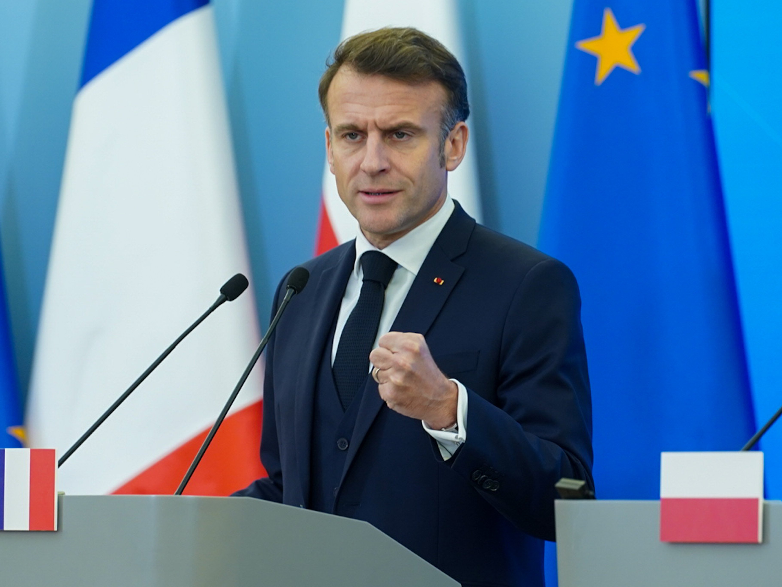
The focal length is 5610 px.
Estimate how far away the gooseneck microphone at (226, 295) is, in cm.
584.6
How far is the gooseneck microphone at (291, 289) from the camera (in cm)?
583.7
